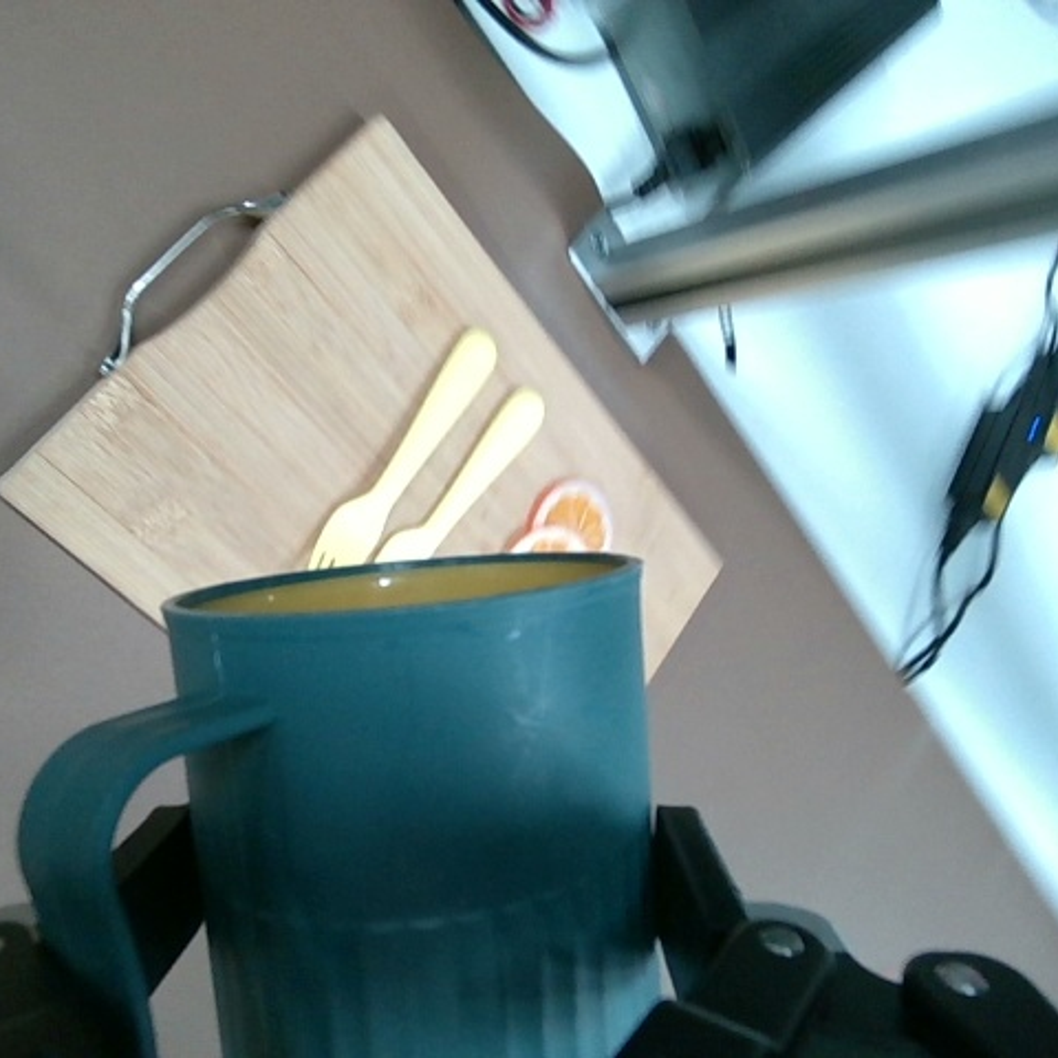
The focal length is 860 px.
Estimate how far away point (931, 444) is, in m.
0.707
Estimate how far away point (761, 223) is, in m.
0.386
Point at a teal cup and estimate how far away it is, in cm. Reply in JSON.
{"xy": [411, 743], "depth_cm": 10.6}
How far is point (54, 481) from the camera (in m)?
0.329
